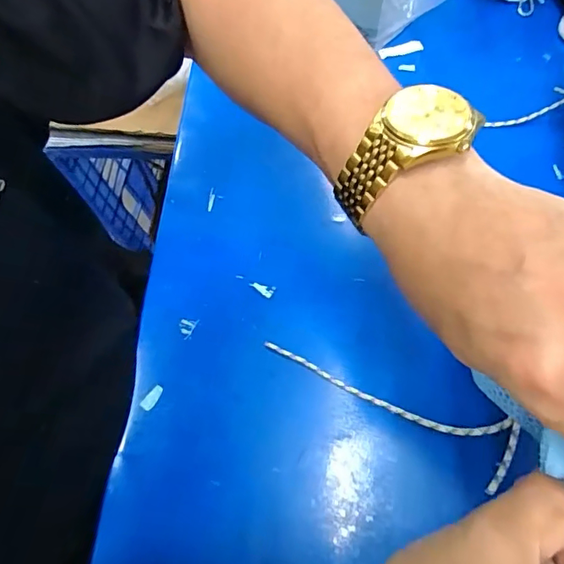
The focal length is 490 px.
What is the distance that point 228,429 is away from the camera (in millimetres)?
404

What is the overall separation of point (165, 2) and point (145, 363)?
0.930ft

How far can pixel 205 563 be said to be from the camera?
14.17 inches

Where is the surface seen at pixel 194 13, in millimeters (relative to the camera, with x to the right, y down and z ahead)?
(-48, -147, 253)

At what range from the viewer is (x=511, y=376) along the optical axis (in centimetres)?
15.7

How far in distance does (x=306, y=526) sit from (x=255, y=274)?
19.4 centimetres

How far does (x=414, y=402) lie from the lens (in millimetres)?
383

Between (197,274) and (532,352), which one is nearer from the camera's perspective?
(532,352)

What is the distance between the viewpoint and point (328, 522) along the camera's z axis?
366mm

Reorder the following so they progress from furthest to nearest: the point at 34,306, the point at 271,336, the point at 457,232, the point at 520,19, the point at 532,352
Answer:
the point at 520,19 > the point at 271,336 > the point at 34,306 > the point at 457,232 > the point at 532,352

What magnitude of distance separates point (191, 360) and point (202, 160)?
20.6cm

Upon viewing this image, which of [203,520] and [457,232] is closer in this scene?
[457,232]

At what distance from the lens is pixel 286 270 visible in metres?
0.451

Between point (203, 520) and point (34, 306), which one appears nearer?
point (34, 306)

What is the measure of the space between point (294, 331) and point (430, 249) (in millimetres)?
251

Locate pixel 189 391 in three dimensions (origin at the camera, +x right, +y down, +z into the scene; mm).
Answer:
(-71, 82, 419)

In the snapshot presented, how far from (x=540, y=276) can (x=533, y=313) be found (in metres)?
0.012

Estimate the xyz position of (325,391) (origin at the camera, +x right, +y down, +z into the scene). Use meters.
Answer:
(0.036, 0.082, 0.402)

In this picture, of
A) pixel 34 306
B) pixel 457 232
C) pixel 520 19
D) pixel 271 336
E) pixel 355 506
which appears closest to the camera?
pixel 457 232

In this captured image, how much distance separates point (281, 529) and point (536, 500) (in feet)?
0.710

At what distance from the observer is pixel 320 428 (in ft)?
1.292

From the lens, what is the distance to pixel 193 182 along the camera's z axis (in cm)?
50.0

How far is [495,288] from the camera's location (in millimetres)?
163
